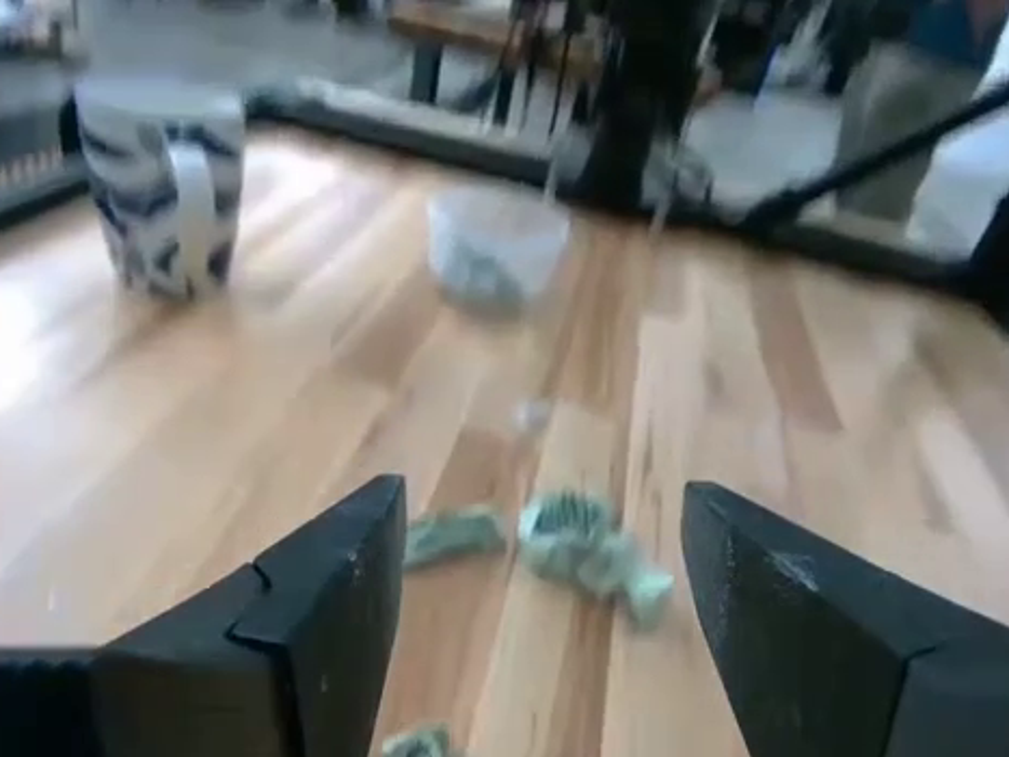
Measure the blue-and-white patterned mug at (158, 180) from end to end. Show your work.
True size ≈ 11.9 cm
Edges: (158, 81), (158, 295)
Size in pixels = 295 − 81 = 214 px
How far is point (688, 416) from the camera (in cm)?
40.9
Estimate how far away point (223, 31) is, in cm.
409.8
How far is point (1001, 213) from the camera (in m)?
0.618
